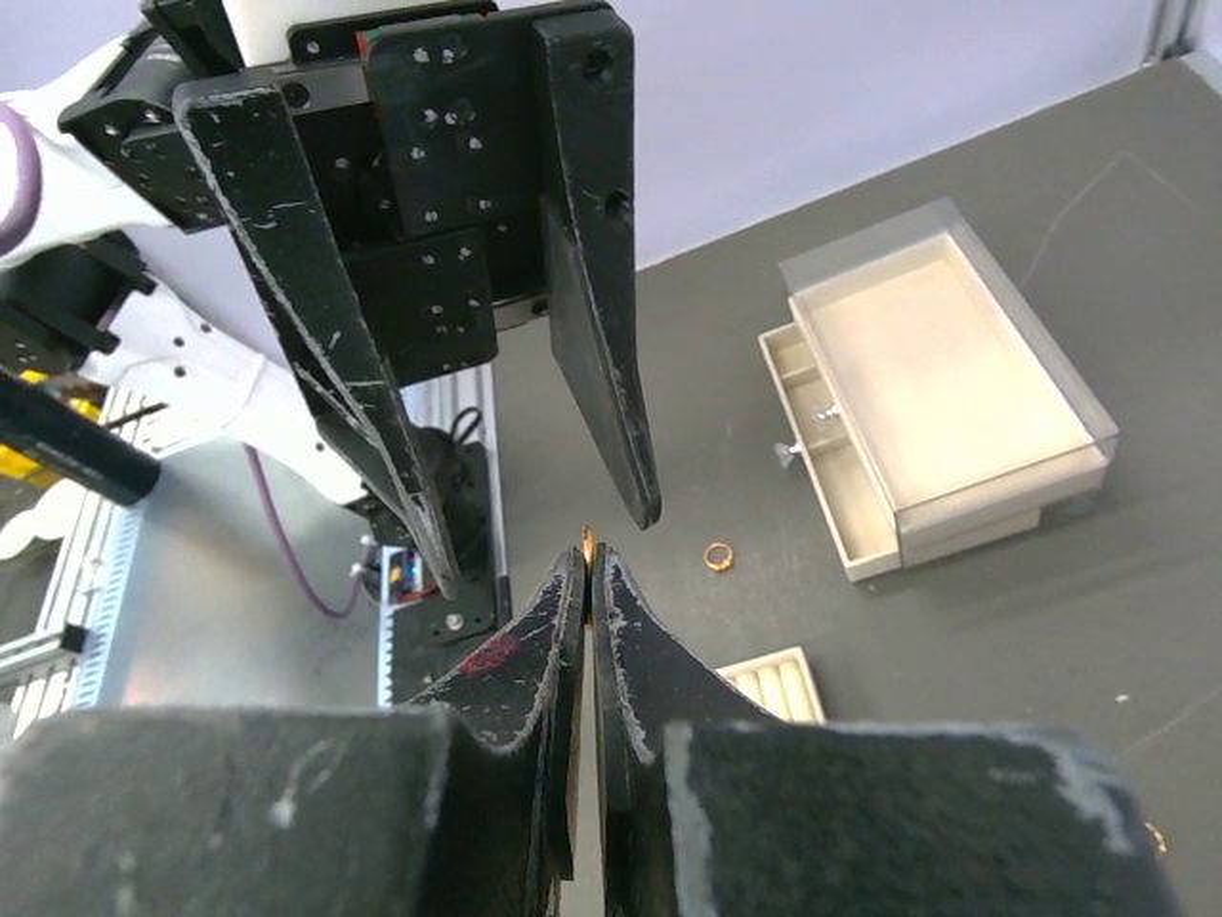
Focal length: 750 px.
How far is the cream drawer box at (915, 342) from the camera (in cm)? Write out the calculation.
Real size ≈ 25.1 cm
Edges: (868, 229), (997, 538)
Apparent size = √((997 − 868)² + (538 − 229)²) = 335 px
Distance = focal length × real size ÷ apparent size = 750 × 25.1 ÷ 335 = 56.2 cm
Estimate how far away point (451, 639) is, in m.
0.636
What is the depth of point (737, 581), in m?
0.579
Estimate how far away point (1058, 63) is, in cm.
71.9
